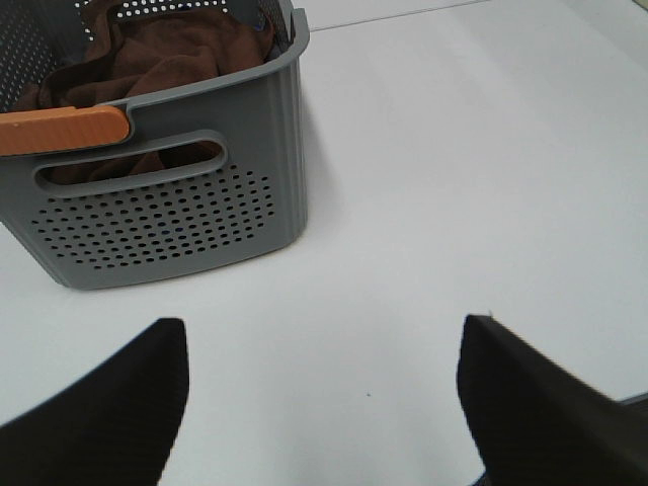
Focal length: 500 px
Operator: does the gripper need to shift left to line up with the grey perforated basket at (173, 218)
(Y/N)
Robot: Y
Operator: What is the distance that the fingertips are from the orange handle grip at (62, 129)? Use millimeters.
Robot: roughly 234 millimeters
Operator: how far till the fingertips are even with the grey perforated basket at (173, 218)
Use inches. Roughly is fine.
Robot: 10 inches in the pointing direction.
